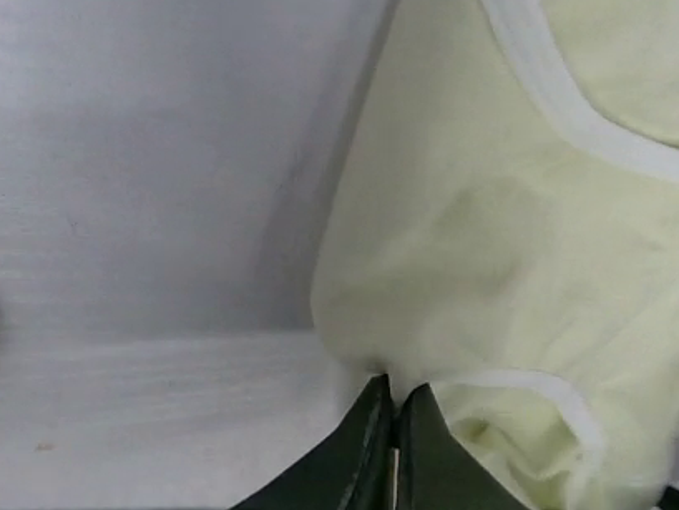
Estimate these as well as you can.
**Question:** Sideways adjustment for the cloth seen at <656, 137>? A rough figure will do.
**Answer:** 58 mm to the right

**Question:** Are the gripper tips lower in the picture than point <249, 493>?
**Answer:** no

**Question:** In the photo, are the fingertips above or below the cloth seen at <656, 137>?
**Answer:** below

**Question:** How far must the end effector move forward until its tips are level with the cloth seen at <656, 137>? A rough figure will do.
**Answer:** 48 mm

